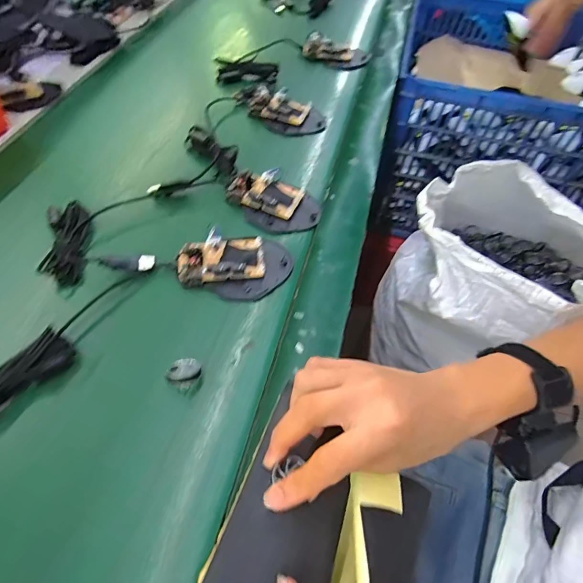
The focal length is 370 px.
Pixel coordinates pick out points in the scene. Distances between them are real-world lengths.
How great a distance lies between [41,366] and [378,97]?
0.527 metres

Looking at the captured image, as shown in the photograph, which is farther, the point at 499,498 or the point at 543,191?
the point at 543,191

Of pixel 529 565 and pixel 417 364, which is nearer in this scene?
pixel 529 565

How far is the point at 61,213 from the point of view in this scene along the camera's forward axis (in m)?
0.372

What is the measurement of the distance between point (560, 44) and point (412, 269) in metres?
0.771

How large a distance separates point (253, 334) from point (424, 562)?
291 millimetres

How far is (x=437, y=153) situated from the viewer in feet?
2.648

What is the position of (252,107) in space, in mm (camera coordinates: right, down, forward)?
(-52, -246, 497)

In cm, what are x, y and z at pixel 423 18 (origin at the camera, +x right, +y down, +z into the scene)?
(34.1, -70.5, 96.0)

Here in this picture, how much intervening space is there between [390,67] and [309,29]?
0.242m

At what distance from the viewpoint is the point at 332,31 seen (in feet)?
2.439

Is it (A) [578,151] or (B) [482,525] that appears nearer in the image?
(B) [482,525]

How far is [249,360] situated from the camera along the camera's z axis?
30.9cm

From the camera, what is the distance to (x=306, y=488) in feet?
0.758

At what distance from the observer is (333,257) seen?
37.0 cm

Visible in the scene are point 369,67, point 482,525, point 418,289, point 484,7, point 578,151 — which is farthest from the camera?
point 484,7

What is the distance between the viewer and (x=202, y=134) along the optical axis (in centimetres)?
45.0

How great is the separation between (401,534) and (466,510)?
0.243 ft

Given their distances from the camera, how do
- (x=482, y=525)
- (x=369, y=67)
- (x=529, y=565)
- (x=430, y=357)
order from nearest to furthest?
1. (x=529, y=565)
2. (x=482, y=525)
3. (x=430, y=357)
4. (x=369, y=67)

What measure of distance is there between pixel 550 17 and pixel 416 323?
76.1 centimetres

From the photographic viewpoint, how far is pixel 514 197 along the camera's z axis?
56.3 cm

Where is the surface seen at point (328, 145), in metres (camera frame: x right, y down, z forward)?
(0.048, -0.188, 0.479)

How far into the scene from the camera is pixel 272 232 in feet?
1.288
